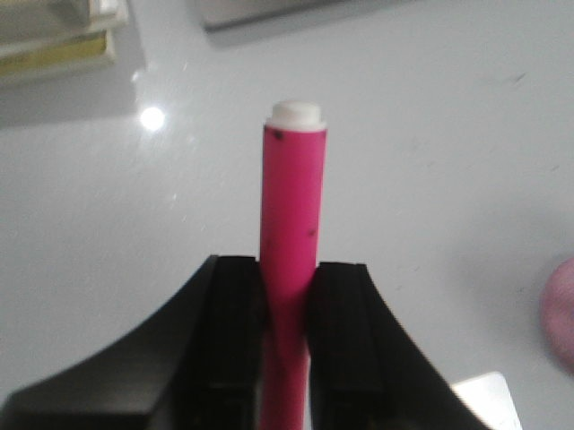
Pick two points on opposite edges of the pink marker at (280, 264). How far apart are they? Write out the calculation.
Real span ~ 1.3 cm
Opposite edges: (260, 264), (315, 266)
Span in the image = sqrt((315 - 260)**2 + (266 - 264)**2) = 55 px
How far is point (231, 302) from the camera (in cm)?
9.6
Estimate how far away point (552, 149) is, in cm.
31.1
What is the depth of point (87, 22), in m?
0.275
